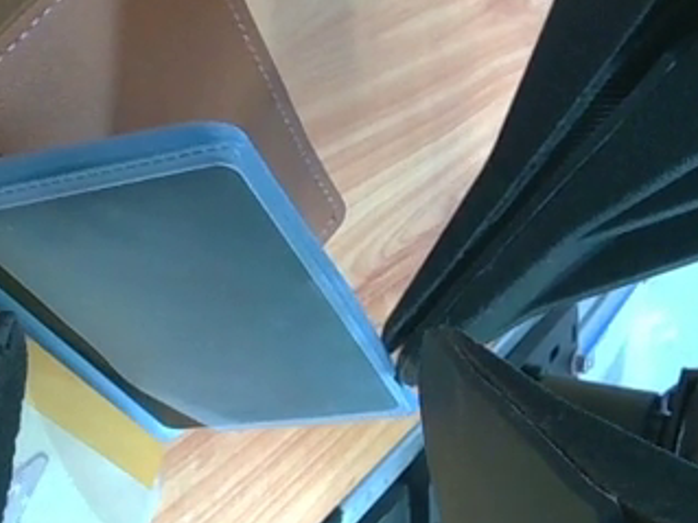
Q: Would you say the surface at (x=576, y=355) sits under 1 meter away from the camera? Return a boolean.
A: true
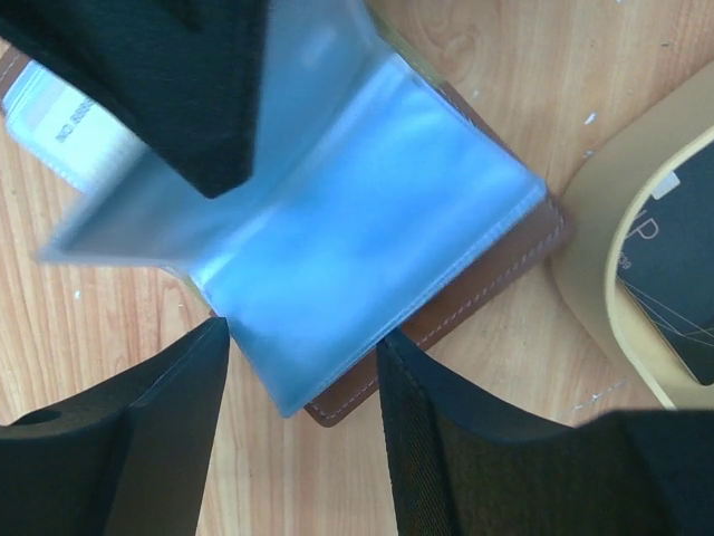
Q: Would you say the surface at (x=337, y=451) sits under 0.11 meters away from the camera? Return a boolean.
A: false
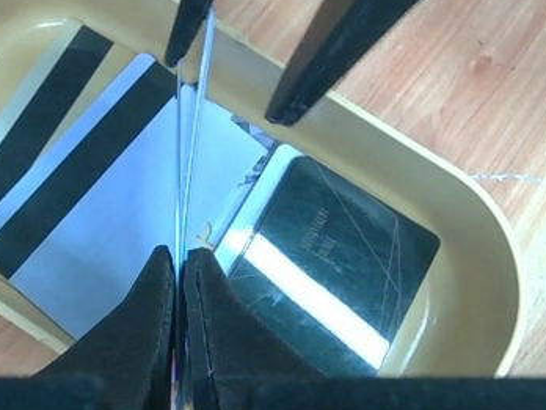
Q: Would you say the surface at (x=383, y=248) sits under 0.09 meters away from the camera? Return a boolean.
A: false
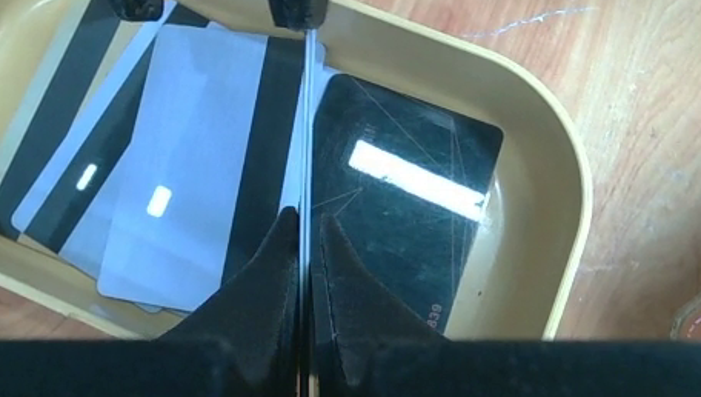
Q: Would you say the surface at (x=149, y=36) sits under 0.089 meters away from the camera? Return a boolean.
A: false
